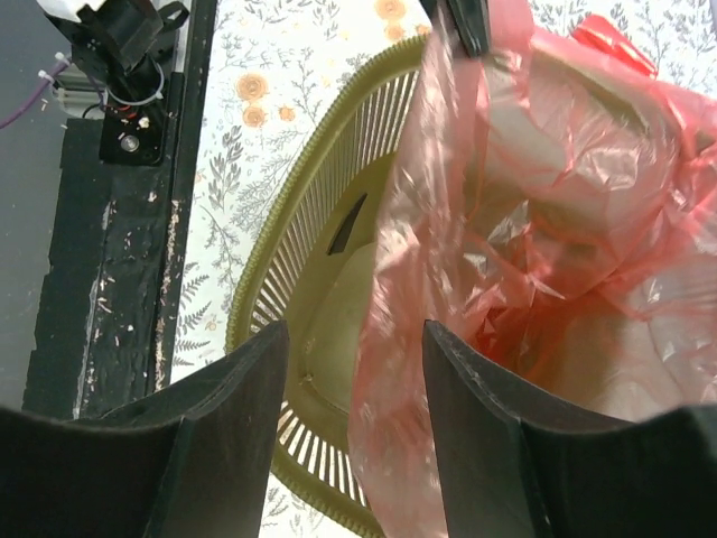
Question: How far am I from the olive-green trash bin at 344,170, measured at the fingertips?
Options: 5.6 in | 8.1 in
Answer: 5.6 in

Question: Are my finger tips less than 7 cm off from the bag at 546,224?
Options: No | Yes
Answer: No

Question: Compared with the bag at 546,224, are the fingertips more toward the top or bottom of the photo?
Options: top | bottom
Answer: bottom

